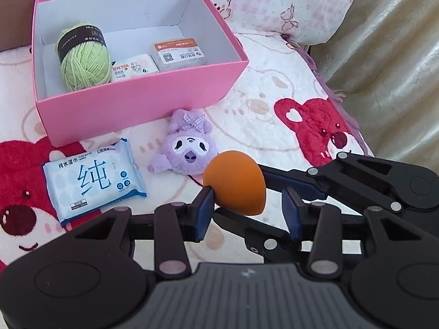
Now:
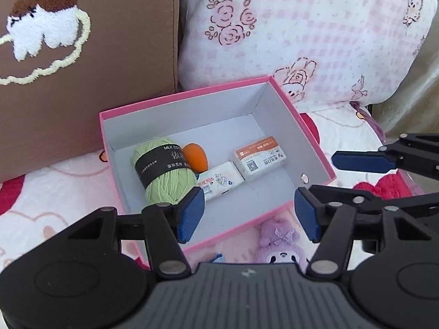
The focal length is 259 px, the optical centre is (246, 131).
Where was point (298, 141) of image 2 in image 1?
[215, 36]
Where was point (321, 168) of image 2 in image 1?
[235, 56]
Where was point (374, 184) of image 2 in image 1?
[302, 103]
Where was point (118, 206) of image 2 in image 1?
[35, 88]
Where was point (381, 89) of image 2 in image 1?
[314, 24]
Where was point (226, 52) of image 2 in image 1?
out of view
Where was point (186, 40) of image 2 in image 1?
out of view
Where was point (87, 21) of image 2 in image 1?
out of view
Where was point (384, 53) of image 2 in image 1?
out of view
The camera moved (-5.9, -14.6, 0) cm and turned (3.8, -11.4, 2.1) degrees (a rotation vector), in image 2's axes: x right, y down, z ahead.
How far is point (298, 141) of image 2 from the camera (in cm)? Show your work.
Match in image 1: (215, 36)
Lens distortion: too large to triangulate
Estimated depth ≈ 41.8 cm
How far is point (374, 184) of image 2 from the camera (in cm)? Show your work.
Match in image 1: (302, 103)
Lens distortion: too large to triangulate
Estimated depth ≈ 50.3 cm
